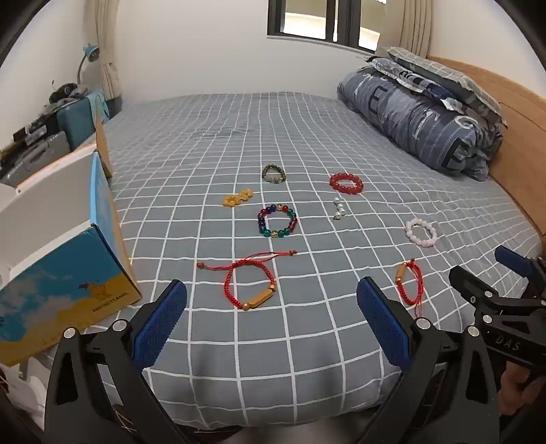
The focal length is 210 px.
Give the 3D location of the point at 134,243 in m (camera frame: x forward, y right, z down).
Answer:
(0.263, -0.203, 0.028)

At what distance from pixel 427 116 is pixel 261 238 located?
2.423ft

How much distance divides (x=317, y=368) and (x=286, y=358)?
3.1cm

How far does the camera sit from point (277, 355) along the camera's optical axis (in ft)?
0.554

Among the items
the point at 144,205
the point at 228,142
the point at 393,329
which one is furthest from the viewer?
the point at 228,142

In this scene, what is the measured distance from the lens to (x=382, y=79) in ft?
2.462

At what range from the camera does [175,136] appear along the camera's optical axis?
0.659 meters

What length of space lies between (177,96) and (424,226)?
137.3cm

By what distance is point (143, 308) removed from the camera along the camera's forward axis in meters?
0.076

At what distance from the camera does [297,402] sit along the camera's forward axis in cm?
13.5

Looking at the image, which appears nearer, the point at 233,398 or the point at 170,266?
the point at 233,398

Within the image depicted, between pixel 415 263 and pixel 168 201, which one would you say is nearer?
pixel 415 263

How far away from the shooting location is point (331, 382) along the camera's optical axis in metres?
0.147

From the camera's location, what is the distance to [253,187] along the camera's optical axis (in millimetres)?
388

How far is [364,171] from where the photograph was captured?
480 millimetres

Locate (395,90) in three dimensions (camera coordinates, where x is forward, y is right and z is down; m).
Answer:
(0.669, 0.551, -0.593)

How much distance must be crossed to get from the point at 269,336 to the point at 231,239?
0.144 metres

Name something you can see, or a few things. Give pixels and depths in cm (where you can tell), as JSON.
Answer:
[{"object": "wooden headboard", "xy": [519, 137]}, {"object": "cluttered bedside shelf", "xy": [41, 137]}, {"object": "grey checked bedsheet", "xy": [307, 342], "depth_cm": 17.9}, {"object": "red cord bracelet", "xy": [251, 283]}, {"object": "multicoloured bead bracelet", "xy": [277, 220]}, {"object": "dark green bead bracelet", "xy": [274, 174]}]
